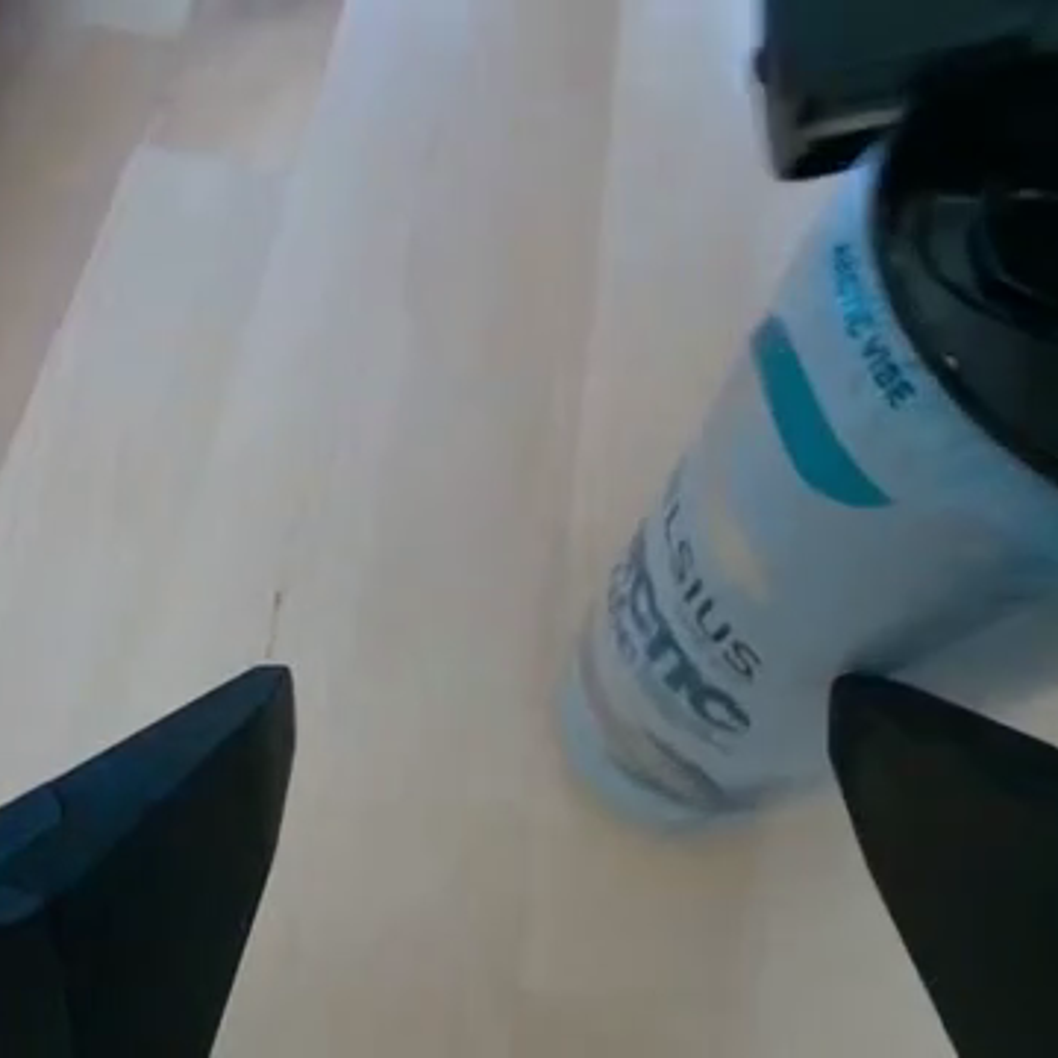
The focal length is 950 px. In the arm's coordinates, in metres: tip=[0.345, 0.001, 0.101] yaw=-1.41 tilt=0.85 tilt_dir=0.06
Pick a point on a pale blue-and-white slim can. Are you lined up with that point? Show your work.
Pale blue-and-white slim can: at (821, 501)
Going straight down, the gripper lands at: (466, 864)
Error right in the image ~ 0.024 m
Error up in the image ~ 0.015 m
Image right, in the arm's axes = (cos(yaw), sin(yaw)) = (cos(-1.41), sin(-1.41)) = (0.160, -0.987)
Image up, in the arm's axes = (-sin(yaw), cos(yaw)) = (0.987, 0.160)
Move = error right * image right + error up * image up = 0.024 * (0.160, -0.987) + 0.015 * (0.987, 0.160) = (0.019, -0.021) m
Goal = tip + move = (0.345, 0.001) + (0.019, -0.021) = (0.364, -0.020) m
Distance to move = sqrt(0.019**2 + (-0.021)**2) = 0.028 m
Lined up (within 0.02 m)? 0.028 >= 0.02, so no
